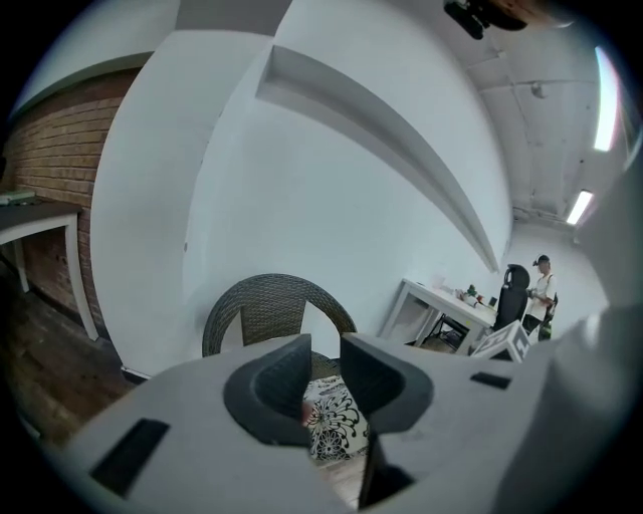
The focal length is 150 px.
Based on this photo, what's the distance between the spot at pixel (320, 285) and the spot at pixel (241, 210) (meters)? About 0.487 m
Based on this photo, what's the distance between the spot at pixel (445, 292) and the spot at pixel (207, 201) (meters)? About 1.459 m
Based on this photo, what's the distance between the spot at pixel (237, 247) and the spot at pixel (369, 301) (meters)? About 0.785 m
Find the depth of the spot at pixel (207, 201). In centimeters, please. About 40.5 cm
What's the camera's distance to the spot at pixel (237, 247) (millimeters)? About 545 mm
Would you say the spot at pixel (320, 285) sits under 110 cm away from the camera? Yes
